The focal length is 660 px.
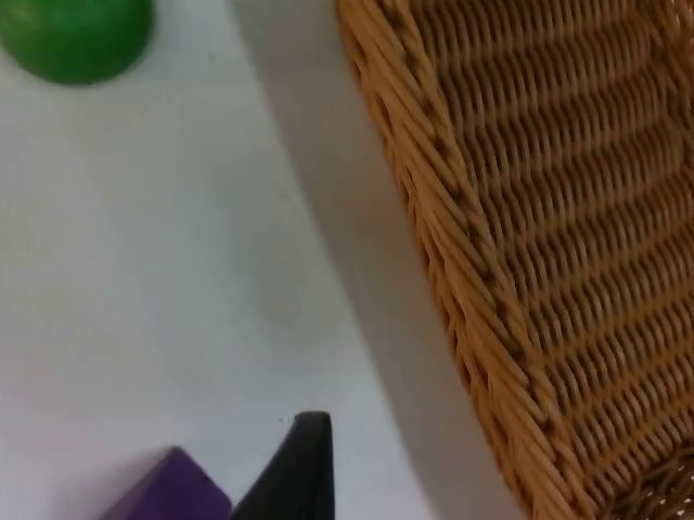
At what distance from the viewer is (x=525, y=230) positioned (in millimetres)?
257

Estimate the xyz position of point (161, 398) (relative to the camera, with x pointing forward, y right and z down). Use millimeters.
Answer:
(208, -59, 39)

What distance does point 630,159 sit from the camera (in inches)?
11.14

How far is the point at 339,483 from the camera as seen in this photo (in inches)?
9.03

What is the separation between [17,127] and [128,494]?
0.375 feet

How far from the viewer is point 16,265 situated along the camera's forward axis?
0.641 ft

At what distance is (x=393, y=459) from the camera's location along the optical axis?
238mm

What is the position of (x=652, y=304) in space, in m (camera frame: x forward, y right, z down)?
(0.282, 0.126, 0.014)

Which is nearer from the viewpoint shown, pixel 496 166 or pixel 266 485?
pixel 266 485

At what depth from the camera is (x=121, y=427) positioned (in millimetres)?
203

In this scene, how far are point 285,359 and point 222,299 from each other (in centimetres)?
2.9

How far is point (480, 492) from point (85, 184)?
176 mm

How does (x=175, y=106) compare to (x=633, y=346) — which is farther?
(x=633, y=346)

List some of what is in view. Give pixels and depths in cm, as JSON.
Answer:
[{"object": "block", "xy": [175, 493], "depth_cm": 19.8}]

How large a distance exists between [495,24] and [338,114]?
0.074m

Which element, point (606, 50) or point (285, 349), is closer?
point (285, 349)

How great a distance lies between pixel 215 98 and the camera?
0.223m

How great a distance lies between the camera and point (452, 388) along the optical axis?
25.0cm
